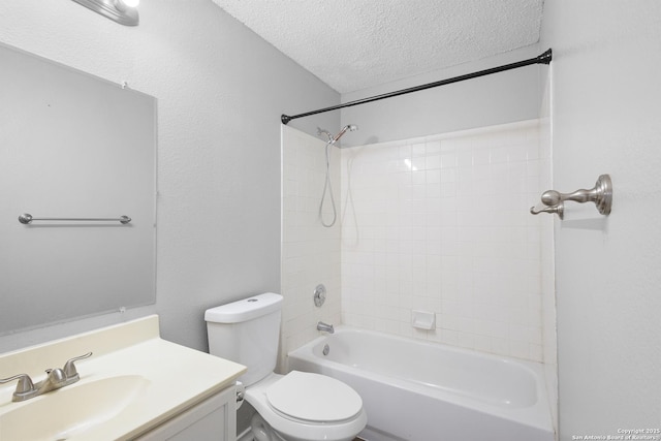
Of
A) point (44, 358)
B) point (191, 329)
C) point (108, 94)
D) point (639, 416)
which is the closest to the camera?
point (639, 416)

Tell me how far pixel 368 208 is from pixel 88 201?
6.16 feet

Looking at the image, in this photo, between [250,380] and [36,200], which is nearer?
[36,200]

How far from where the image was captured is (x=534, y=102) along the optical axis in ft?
6.42

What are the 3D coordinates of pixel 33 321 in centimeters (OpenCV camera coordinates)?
(-96, 33, 97)

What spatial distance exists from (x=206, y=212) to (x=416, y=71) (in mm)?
1880

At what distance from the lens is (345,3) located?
1.58 meters

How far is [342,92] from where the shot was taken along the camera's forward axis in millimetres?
2660

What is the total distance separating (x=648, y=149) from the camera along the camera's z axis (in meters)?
0.38

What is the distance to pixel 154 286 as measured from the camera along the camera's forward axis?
4.23ft

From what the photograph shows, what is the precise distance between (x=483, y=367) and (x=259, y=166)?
6.45 ft

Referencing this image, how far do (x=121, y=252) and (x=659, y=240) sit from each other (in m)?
1.48

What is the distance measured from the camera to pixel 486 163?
208 cm

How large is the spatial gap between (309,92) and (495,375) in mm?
2369

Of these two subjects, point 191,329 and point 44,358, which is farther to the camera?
point 191,329

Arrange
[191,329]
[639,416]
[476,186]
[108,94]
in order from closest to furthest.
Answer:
[639,416] < [108,94] < [191,329] < [476,186]

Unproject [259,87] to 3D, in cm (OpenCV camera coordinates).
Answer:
(-44, -83, 186)

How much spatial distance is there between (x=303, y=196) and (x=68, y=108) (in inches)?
54.3

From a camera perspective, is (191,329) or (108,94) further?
(191,329)

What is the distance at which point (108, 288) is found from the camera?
1.15m

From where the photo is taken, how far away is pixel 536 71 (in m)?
1.95

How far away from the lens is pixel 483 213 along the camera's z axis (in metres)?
2.08

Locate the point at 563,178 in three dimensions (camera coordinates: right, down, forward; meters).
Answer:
(0.80, -0.15, 1.03)
